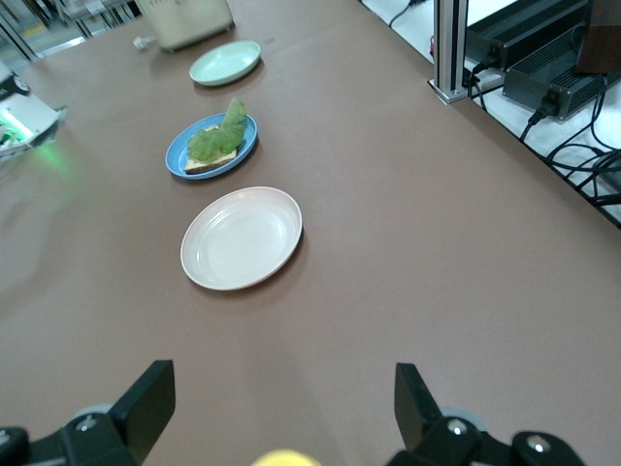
Estimate how much forward motion is left before the fingertips draw level with the cream-white plate seen at 245,235. Round it. Answer: 44 centimetres.
Please report the left/right offset of the cream-white plate seen at 245,235 from the gripper. Round it. Answer: 9 centimetres to the left.
